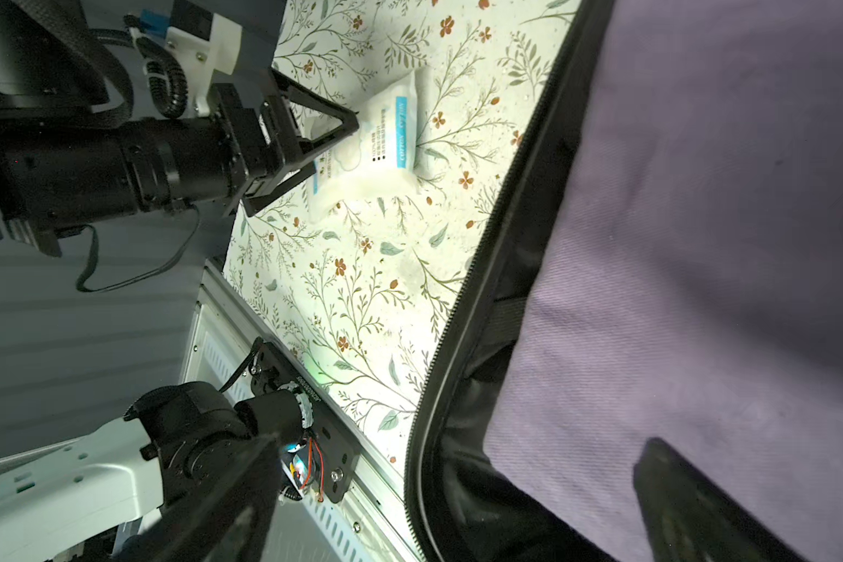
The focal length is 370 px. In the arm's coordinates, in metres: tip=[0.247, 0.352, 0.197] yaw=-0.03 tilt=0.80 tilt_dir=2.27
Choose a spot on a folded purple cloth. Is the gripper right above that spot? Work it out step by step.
Folded purple cloth: pixel (776, 214)
Spot straight below the gripper: (565, 384)
Gap right in the picture ≈ 0.078 m
Gap up in the picture ≈ 0.065 m
Picture right, in the arm's axes = (cos(yaw), sin(yaw)) = (cos(-0.03), sin(-0.03)) = (1.000, -0.030)
Picture up, in the arm's axes = (-sin(yaw), cos(yaw)) = (0.030, 1.000)
Move = gap right × picture right + gap up × picture up = 0.078 × (1.000, -0.030) + 0.065 × (0.030, 1.000) = (0.080, 0.063) m
New position = tip + move = (0.247, 0.352) + (0.080, 0.063) = (0.327, 0.415) m
Distance to move = √(0.080² + 0.063²) = 0.102 m
Lined up (within 0.02 m)? 0.102 ≥ 0.02, so no
